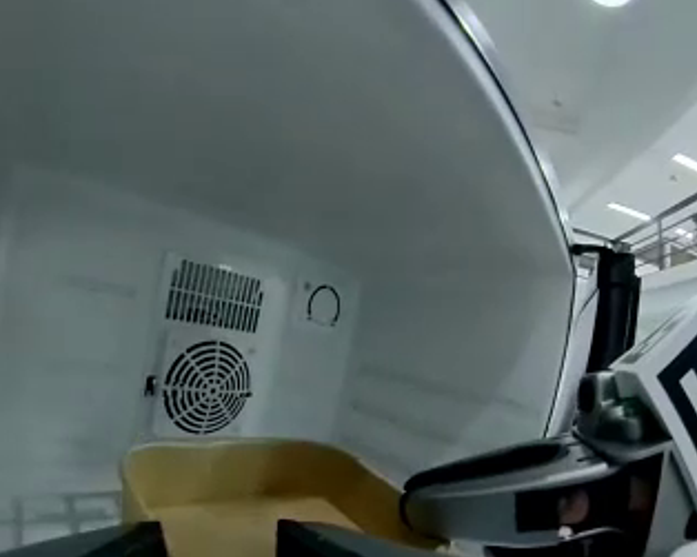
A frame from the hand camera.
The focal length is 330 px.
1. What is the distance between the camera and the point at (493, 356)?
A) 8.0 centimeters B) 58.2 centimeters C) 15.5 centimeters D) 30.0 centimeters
D
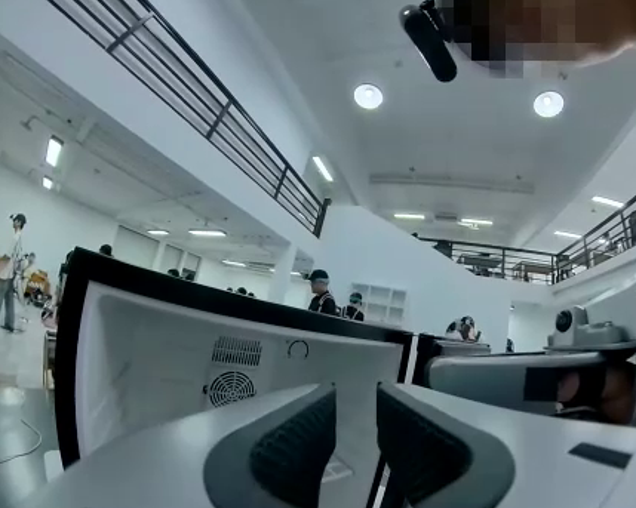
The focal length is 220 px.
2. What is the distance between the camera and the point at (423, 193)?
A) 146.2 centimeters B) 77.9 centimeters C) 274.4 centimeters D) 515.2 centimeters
D
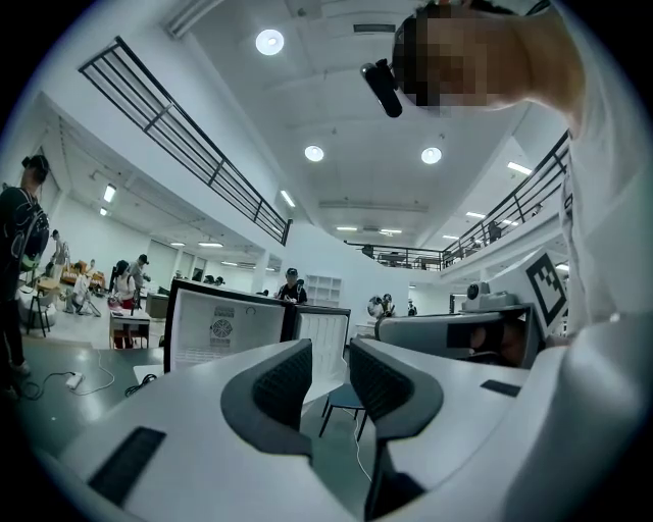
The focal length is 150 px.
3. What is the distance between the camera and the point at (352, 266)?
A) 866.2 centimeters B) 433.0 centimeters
B
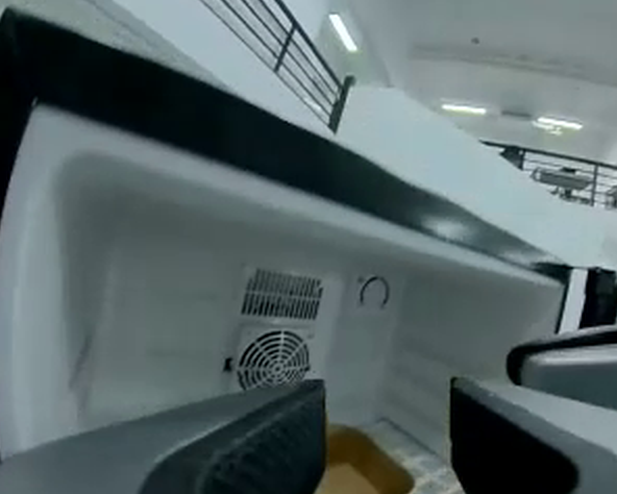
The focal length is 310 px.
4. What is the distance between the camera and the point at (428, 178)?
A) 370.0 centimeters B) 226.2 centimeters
A
